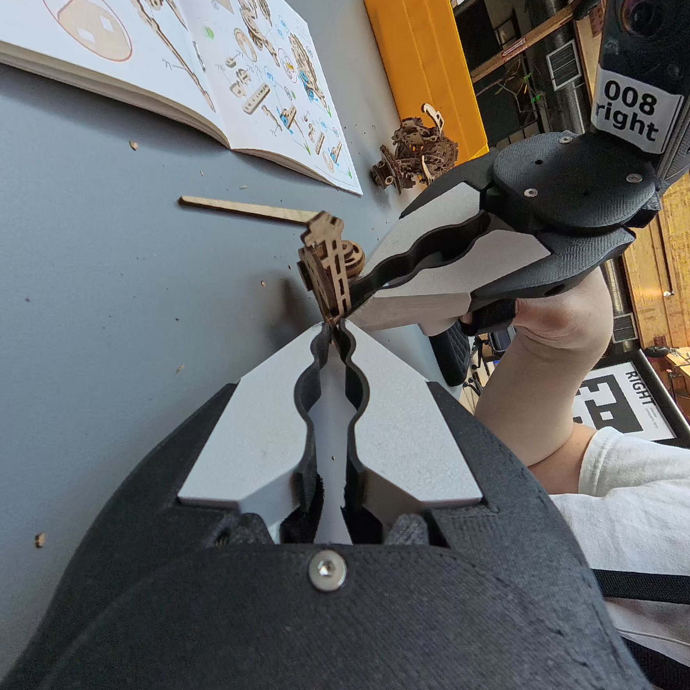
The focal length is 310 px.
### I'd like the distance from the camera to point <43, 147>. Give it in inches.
3.3 in

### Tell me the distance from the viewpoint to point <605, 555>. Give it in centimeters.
23.0 cm

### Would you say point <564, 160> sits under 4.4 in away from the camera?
no

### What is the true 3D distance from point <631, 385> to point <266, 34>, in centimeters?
93.5 cm

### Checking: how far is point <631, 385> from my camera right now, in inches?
29.2 in

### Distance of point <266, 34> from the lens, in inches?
7.7 in

